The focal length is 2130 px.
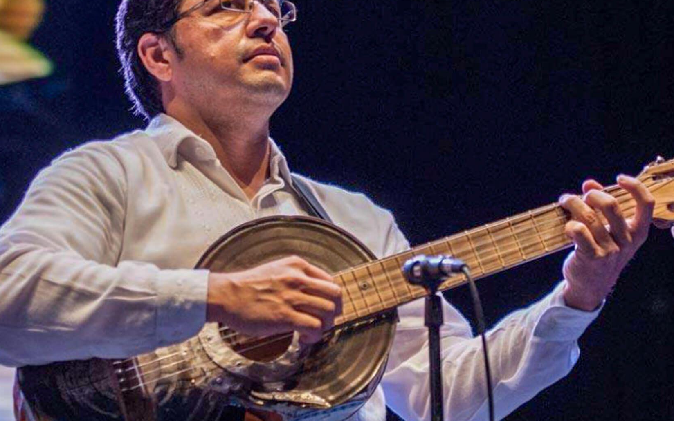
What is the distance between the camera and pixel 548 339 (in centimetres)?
521

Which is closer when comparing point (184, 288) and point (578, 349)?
point (184, 288)

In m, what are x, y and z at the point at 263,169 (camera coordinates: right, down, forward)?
(-0.21, -0.12, 6.10)

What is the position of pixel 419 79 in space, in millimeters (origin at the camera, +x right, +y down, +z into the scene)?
(340, -539, 8771)

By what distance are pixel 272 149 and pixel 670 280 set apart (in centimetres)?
290

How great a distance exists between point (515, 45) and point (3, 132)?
2270 millimetres

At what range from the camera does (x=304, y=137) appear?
863 cm

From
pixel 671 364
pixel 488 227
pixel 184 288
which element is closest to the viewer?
pixel 184 288

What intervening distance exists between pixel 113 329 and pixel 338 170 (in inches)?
169

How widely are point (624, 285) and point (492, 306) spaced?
1.77 feet

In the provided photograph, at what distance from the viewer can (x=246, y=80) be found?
19.3ft

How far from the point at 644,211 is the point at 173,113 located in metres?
1.76

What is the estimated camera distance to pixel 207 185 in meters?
5.61

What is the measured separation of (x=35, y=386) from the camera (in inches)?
179

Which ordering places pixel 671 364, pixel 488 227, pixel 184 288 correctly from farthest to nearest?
pixel 671 364
pixel 488 227
pixel 184 288

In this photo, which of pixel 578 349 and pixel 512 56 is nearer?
pixel 578 349

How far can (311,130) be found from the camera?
28.4 ft

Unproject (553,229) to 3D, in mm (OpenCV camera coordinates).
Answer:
(527, 47, 5191)

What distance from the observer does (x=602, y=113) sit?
28.6 ft

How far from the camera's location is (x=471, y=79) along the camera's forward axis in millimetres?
8810

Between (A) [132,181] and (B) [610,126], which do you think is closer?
(A) [132,181]

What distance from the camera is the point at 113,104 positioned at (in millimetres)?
8048

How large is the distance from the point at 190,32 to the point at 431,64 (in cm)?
274
